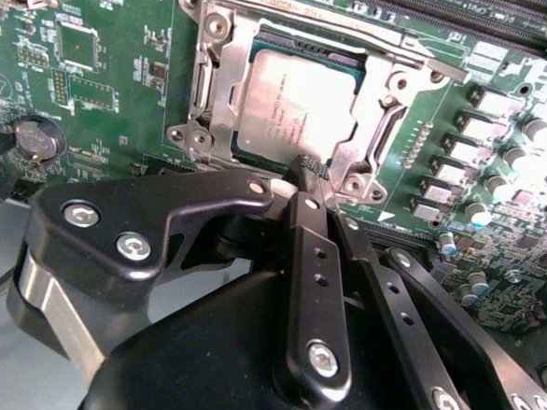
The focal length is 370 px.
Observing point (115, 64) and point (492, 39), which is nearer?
point (492, 39)

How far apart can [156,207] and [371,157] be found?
0.321 ft

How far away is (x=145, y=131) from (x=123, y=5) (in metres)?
0.052

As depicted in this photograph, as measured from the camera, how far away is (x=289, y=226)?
4.16 inches

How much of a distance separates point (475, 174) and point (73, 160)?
0.621ft

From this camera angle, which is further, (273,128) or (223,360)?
(273,128)

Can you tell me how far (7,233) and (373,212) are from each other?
18.1 cm

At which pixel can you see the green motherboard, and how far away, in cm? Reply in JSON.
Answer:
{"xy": [118, 66], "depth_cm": 15.3}

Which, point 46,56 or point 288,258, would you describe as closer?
point 288,258

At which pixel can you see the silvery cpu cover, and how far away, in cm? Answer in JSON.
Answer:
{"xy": [380, 94], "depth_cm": 13.8}

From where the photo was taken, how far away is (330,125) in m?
0.146

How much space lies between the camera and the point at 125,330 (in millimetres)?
68

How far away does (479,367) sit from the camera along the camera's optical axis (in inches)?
3.47

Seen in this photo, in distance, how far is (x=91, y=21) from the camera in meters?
0.144

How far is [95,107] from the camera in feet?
0.545

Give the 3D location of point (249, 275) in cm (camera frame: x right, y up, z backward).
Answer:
(-0.6, -1.7, -8.8)

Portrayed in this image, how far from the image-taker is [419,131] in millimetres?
149

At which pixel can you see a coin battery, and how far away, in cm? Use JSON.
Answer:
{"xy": [35, 136], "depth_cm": 17.2}

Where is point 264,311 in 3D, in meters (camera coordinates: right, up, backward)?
(-0.002, -0.023, -0.078)

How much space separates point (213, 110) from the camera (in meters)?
0.150

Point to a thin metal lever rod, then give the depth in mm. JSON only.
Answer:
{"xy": [425, 61], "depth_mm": 132}
